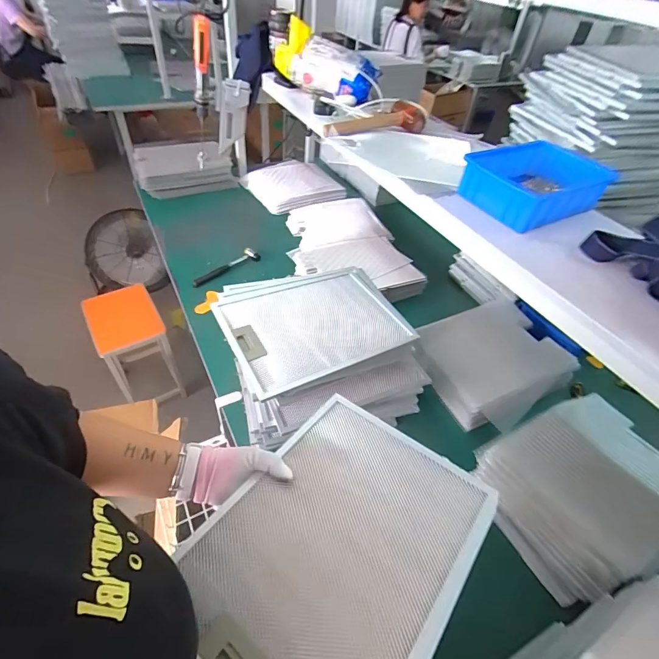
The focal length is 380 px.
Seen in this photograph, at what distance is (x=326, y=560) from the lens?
431 millimetres

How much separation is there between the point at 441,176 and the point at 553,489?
62.7 cm

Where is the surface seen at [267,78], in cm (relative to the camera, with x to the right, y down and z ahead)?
(-19.9, -80.7, 122.3)

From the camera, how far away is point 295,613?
0.386 meters

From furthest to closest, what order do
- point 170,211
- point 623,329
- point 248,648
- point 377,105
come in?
1. point 170,211
2. point 377,105
3. point 623,329
4. point 248,648

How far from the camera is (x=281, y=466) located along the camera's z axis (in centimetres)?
48.3

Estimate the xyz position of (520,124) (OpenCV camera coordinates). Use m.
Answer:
(0.469, -0.503, 0.932)

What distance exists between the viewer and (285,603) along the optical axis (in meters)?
0.393

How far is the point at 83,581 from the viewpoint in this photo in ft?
0.717

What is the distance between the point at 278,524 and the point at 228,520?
59 millimetres

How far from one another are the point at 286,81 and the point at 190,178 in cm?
60.4

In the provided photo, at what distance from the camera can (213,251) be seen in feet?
5.601

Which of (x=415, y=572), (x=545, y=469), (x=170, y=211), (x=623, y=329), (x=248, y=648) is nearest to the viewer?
(x=248, y=648)

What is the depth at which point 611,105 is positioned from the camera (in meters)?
0.730

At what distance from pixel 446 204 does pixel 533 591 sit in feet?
2.403

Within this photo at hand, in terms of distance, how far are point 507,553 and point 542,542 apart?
0.335 feet

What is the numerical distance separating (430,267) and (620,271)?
0.746 metres

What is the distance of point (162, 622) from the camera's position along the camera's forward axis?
249 millimetres

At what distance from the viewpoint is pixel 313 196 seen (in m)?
1.537

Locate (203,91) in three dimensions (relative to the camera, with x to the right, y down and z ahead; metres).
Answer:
(-0.324, -0.612, 0.977)

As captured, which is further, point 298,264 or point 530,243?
point 298,264

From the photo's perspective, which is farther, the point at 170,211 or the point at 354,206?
the point at 170,211
